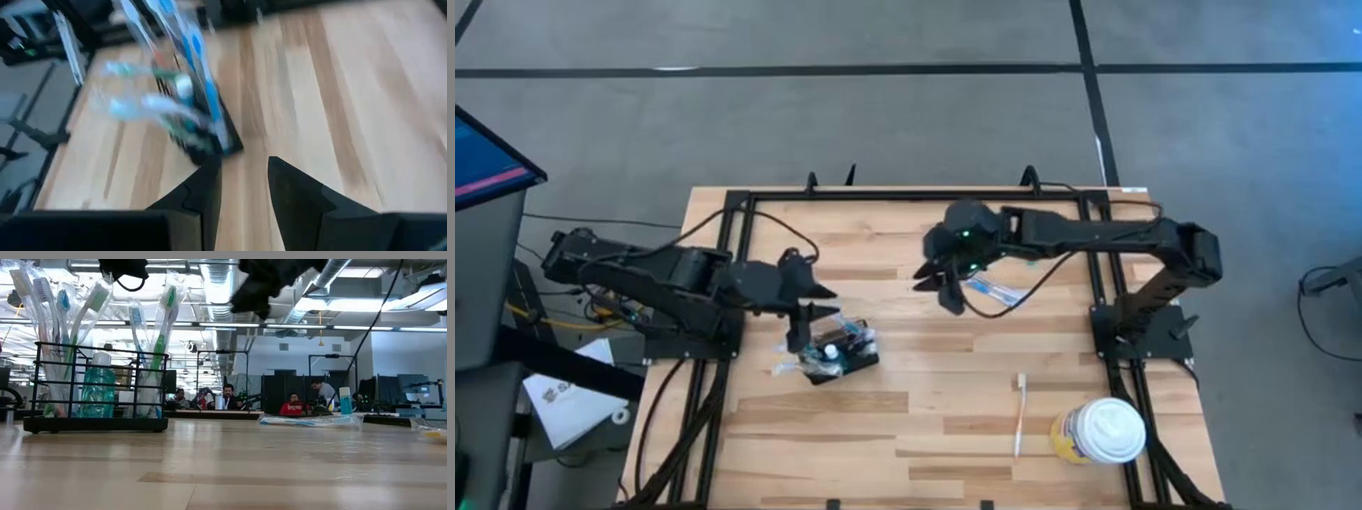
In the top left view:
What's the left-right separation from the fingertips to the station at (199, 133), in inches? left 1.7 inches
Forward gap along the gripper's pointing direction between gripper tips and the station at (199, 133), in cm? 18.1 centimeters
